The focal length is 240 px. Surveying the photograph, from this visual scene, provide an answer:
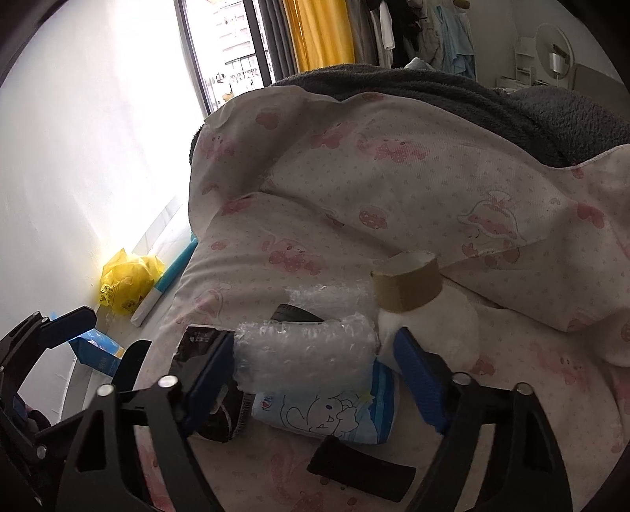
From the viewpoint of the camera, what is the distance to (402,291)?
12.0cm

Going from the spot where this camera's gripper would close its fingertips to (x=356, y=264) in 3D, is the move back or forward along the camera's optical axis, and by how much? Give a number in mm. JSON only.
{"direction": "forward", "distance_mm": 78}

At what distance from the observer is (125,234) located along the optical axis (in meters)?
0.97

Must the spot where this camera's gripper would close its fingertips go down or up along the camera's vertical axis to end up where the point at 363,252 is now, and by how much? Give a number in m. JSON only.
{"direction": "up", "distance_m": 0.048}

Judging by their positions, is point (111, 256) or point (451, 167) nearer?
point (451, 167)

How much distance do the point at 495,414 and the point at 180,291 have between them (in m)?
0.28

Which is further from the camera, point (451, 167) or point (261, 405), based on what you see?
point (451, 167)

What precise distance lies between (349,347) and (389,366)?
0.04m

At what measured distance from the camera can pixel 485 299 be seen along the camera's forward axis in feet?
0.53

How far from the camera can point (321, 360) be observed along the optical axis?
10.0cm

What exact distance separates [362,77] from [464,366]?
1.072 ft

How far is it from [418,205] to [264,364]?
0.16 metres

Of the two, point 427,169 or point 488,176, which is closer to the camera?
point 488,176

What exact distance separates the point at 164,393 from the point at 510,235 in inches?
8.36

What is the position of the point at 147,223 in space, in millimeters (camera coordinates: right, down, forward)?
(-960, -247, 1147)

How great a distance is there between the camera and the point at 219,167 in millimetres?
290

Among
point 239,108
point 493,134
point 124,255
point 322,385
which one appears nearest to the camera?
point 322,385

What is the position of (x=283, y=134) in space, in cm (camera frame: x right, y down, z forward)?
(-3.9, -16.7, 27.3)

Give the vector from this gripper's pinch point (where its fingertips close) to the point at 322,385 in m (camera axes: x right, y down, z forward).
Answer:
(0.003, 0.018, -0.028)

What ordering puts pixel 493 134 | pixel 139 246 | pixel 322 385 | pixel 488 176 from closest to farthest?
pixel 322 385
pixel 488 176
pixel 493 134
pixel 139 246

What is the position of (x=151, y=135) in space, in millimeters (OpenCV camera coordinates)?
(-1038, -833, 1119)

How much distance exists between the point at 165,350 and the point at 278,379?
0.414 ft

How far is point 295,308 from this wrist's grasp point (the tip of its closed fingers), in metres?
0.02

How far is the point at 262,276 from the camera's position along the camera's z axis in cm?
20.5

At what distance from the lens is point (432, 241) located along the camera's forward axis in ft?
0.59

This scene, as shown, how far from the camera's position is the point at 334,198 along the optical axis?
0.771ft

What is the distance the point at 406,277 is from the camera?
0.12 meters
